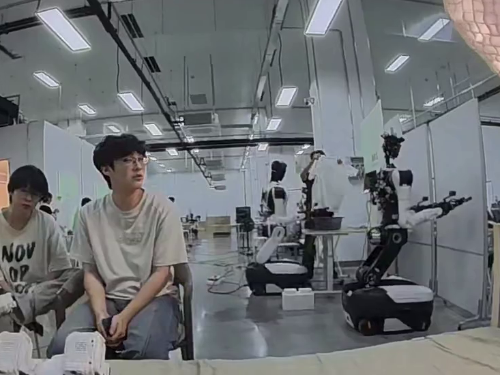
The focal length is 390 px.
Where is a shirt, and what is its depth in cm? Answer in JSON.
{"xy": [125, 244], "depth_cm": 164.1}
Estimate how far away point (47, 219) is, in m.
2.00
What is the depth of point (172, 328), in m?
1.48
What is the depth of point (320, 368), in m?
1.05
